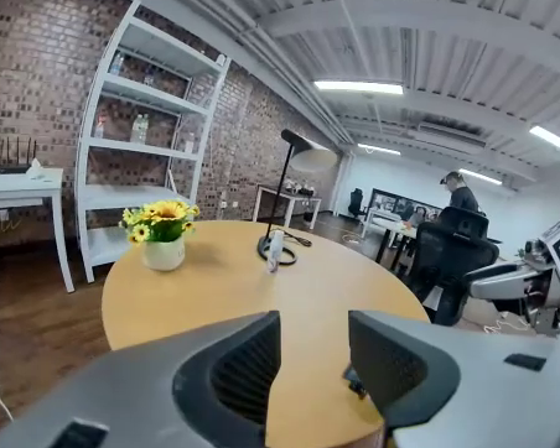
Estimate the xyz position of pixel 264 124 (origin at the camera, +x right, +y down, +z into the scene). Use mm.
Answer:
(-297, -1662, 2925)

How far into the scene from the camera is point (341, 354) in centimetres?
32.4

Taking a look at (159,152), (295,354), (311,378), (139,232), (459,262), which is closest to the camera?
(311,378)

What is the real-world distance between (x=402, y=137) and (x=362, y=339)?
200.99 inches

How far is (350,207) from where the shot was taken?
516.8 centimetres

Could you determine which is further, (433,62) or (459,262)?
(433,62)

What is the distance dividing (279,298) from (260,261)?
0.19m

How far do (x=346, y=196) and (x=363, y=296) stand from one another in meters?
5.24

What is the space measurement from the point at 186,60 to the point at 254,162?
6.229ft

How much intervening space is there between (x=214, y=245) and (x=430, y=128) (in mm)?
4209

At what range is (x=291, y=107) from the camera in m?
3.25

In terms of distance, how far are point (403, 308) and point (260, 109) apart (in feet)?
10.39

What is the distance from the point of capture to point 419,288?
3.387 feet

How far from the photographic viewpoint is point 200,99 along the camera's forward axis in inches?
77.79

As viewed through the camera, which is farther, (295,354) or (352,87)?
(352,87)

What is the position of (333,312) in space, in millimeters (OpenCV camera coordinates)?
(136, 236, 455)

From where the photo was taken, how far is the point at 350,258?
85.3cm

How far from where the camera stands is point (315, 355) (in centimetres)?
31.8

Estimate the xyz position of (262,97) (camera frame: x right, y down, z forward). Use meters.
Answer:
(-0.343, -2.008, 2.648)

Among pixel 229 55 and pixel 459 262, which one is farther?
pixel 229 55

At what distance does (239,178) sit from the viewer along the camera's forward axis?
9.697 feet

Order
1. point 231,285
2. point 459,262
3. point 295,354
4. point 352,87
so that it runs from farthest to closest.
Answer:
point 352,87 → point 459,262 → point 231,285 → point 295,354

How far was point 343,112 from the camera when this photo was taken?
398.1cm
